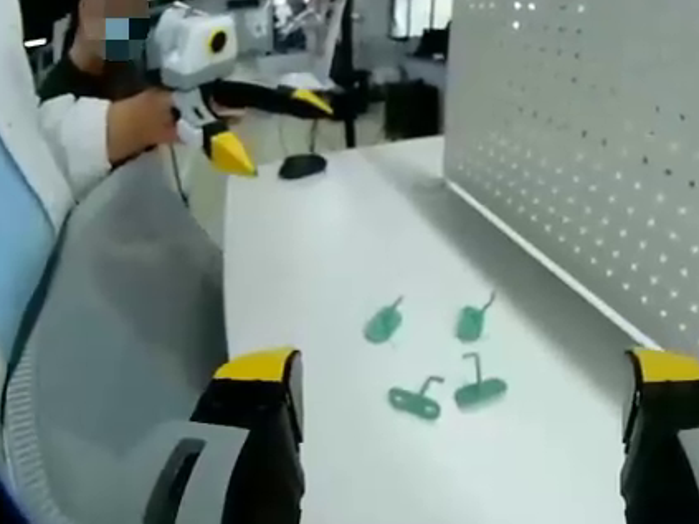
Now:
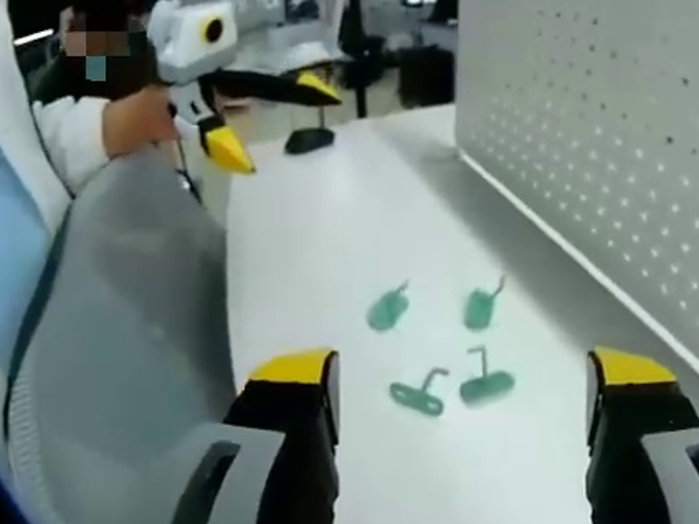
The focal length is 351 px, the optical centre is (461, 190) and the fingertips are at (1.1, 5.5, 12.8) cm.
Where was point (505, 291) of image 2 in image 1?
[494, 306]
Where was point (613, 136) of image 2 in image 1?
[594, 161]
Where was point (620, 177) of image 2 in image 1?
[601, 198]
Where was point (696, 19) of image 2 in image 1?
[672, 51]
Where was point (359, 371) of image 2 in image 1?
[357, 378]
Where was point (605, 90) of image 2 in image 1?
[587, 119]
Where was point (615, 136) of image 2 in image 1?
[596, 161]
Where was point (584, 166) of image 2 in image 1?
[567, 189]
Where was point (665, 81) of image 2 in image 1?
[646, 110]
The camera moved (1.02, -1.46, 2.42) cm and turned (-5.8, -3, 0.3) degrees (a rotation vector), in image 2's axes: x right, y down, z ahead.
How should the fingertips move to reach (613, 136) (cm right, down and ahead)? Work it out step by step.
Same point in image 1: (594, 161)
Lens distortion: too large to triangulate
Estimated depth: about 30.4 cm
Right of the camera: about 14.2 cm
Down from the camera: about -5.1 cm
From the fingertips = (right, down, depth) - fingertips = (14.2, -5.1, 30.4) - (1.1, 5.5, 12.8) = (13.1, -10.6, 17.6) cm
Would the fingertips close on that exact spot? no
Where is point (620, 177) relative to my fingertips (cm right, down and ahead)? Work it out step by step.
Same point in image 1: (601, 198)
Lens distortion: too large to triangulate
Estimated depth: about 30.7 cm
Right of the camera: about 14.9 cm
Down from the camera: about -1.2 cm
From the fingertips = (right, down, depth) - fingertips = (14.9, -1.2, 30.7) - (1.1, 5.5, 12.8) = (13.8, -6.7, 17.9) cm
Would the fingertips close on that exact spot? no
